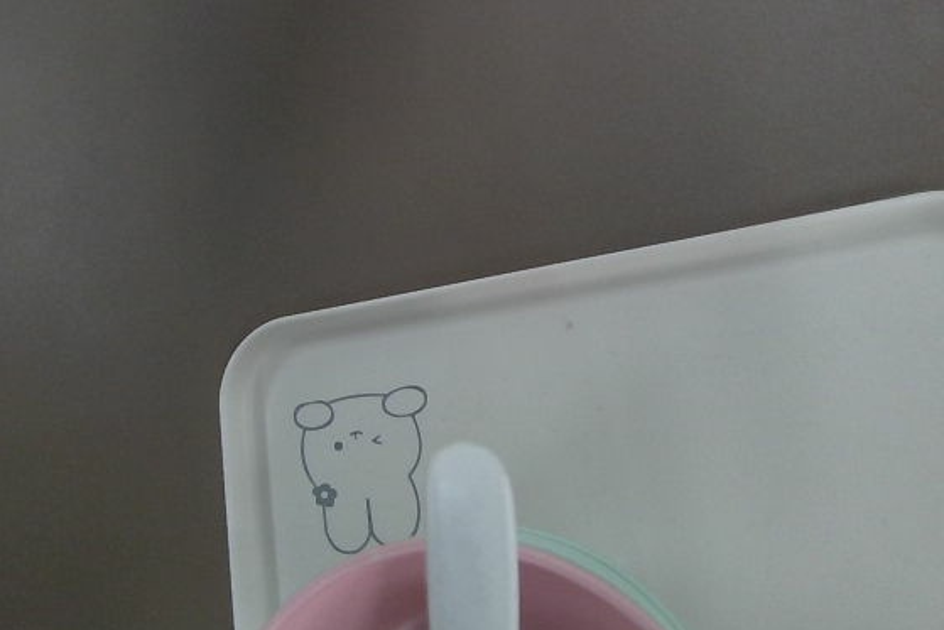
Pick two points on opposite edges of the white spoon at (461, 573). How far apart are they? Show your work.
Real size ~ 1.7 cm
Edges: (428, 573), (517, 573)
Size in the image = 517 - 428 = 89 px
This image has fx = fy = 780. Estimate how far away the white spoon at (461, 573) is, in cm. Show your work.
Depth = focal length * real size / size in the image = 780 * 1.7 / 89 = 14.9 cm
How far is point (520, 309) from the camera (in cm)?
31.0
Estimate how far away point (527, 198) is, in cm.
31.9
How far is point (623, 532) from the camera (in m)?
0.28
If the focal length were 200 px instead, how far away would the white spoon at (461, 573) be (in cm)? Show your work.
Depth = focal length * real size / size in the image = 200 * 1.7 / 89 = 3.8 cm
